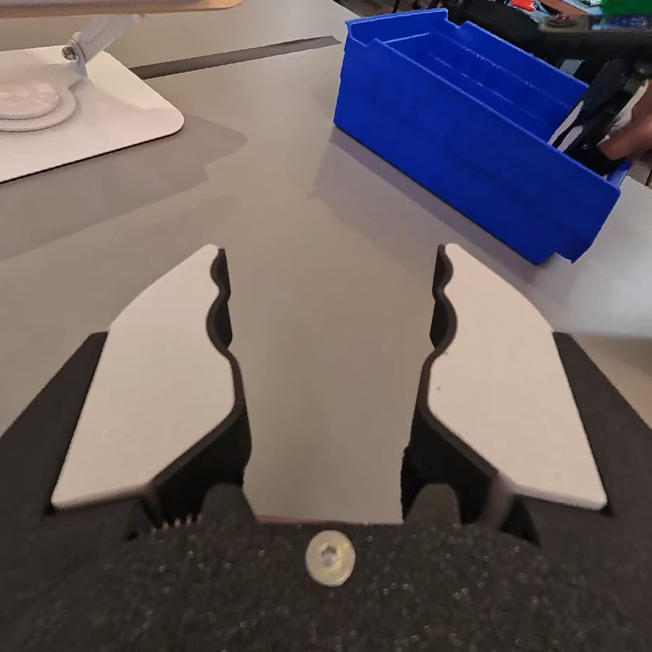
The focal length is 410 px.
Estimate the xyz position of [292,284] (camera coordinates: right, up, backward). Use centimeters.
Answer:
(-2.4, 3.3, -29.6)

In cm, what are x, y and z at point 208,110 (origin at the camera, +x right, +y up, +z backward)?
(-11.9, 22.0, -38.7)

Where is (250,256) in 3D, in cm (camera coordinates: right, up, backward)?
(-5.5, 5.4, -29.9)

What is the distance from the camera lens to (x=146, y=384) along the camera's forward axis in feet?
0.259

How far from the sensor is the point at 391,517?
0.229 metres

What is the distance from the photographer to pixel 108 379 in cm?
8.1

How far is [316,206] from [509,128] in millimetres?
172

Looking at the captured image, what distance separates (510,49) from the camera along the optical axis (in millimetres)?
435

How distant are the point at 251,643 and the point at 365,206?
13.85 inches

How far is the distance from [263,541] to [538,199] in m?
0.365

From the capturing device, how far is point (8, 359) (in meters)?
0.223

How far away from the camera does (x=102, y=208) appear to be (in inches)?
11.44

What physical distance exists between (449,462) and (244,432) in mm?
37

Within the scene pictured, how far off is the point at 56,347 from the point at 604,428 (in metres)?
0.254

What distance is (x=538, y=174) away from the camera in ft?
1.051

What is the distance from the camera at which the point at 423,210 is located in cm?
38.5

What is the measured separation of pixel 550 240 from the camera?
35.2cm
